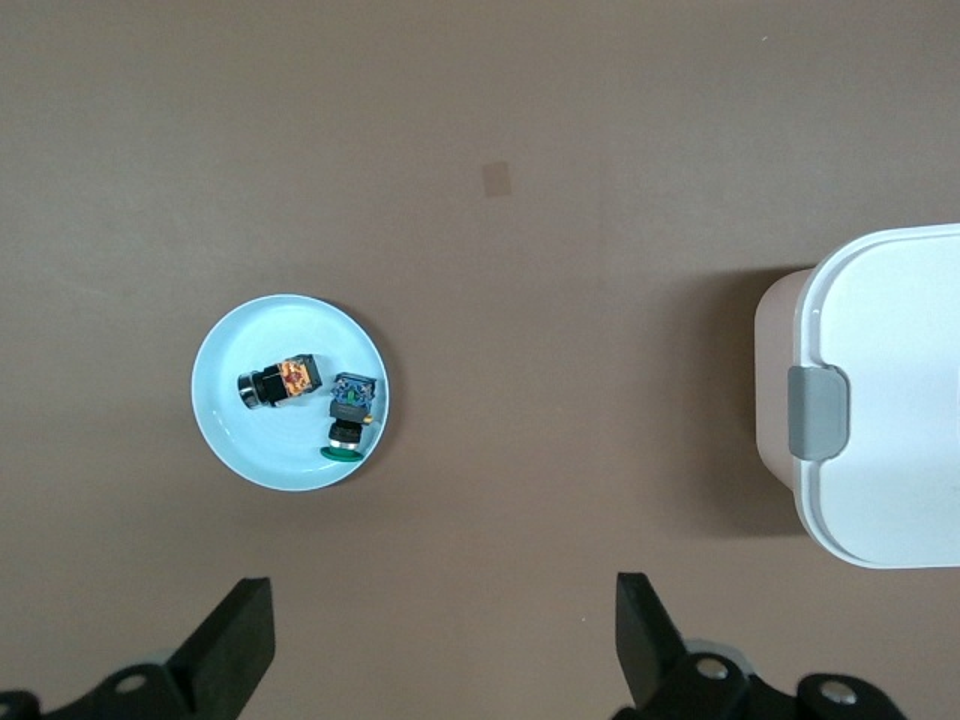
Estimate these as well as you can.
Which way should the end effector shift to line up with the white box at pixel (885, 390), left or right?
Right, I think.
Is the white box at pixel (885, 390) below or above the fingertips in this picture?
The white box at pixel (885, 390) appears above the fingertips in the picture.
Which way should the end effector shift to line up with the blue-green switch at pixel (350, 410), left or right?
Left, I think.
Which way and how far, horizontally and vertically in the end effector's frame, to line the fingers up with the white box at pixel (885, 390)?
Shift 280mm right and 26mm up.
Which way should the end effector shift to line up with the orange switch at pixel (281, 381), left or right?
Left, I think.
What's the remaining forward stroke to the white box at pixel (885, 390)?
Estimated 227mm.
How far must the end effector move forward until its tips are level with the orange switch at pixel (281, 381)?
362mm ahead.
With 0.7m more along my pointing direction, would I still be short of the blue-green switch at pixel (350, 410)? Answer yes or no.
no
